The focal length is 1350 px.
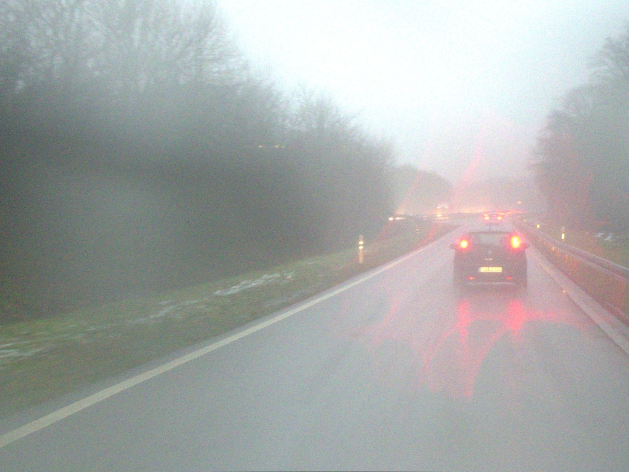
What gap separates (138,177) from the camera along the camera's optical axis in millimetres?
38203

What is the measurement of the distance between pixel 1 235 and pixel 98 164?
17.3 ft

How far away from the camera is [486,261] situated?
96.9 ft

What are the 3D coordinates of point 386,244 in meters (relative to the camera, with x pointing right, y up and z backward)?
(2.44, -0.29, -45.53)

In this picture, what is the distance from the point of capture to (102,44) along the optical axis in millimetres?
35416

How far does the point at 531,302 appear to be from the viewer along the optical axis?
1157 inches

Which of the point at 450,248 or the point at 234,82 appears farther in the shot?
the point at 234,82

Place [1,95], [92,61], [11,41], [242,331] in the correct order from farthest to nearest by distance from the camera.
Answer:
[92,61]
[1,95]
[11,41]
[242,331]

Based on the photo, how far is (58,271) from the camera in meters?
32.9

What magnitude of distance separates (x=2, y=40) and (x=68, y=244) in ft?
26.6

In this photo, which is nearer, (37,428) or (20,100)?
(37,428)

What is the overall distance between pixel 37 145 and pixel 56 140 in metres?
0.49

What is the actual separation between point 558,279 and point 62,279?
38.7 feet

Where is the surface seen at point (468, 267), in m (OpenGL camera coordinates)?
(3.38, -0.68, -29.50)

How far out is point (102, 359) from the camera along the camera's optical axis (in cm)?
1563

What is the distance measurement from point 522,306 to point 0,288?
11.2 meters

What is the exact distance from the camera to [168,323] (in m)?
23.1

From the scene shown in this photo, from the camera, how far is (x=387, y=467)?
8.89 m

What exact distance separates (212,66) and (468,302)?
18.6m

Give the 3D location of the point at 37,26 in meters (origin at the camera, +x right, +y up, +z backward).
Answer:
(-5.87, 4.40, -28.56)

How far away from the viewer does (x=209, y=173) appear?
4527 cm

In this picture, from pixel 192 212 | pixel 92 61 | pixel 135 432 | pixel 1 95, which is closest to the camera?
pixel 135 432

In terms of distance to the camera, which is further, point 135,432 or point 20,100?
point 20,100
